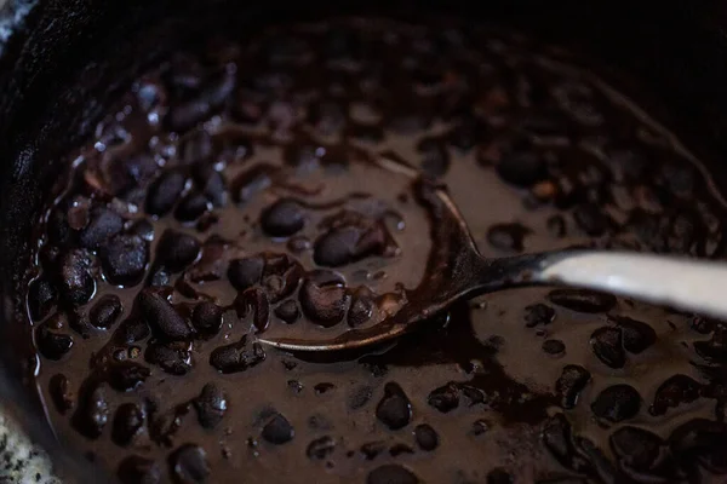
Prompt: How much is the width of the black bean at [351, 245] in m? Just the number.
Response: 0.007

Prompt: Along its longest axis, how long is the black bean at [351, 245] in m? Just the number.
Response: 0.015

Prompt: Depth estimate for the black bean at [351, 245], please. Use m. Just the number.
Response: 0.264

